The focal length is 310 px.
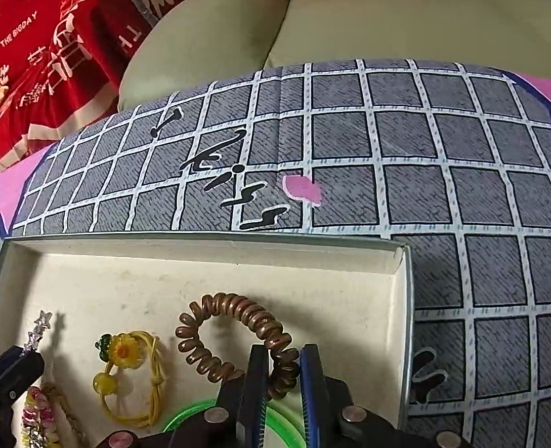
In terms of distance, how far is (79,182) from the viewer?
237mm

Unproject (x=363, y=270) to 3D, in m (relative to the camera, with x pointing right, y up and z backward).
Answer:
(0.040, -0.021, -0.137)

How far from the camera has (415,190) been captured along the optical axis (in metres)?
0.155

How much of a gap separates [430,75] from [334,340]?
19.6 cm

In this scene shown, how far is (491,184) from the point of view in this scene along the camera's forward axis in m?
0.146

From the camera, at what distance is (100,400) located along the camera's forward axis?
13.2 cm

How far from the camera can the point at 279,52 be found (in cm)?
40.9

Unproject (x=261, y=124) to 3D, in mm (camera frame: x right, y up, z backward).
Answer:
(-9, 67, -200)

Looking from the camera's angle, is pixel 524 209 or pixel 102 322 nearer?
pixel 524 209

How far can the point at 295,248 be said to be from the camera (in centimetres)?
12.8

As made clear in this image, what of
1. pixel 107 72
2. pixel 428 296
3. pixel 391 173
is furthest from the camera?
pixel 107 72

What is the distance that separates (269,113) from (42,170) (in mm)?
269

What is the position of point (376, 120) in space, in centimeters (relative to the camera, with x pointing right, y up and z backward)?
(6.1, 6.6, -18.0)

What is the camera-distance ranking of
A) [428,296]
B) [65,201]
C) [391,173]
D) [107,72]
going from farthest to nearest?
[107,72], [65,201], [391,173], [428,296]

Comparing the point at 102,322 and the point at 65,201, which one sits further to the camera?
the point at 65,201

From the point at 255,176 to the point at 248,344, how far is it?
9.5 cm

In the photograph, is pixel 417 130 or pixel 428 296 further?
pixel 417 130

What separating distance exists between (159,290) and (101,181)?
0.124 meters

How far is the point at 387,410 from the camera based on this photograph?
107 millimetres

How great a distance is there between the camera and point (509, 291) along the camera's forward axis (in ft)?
0.393

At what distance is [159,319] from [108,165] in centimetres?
15.1

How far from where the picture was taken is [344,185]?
0.165 m

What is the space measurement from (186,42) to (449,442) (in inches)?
21.38
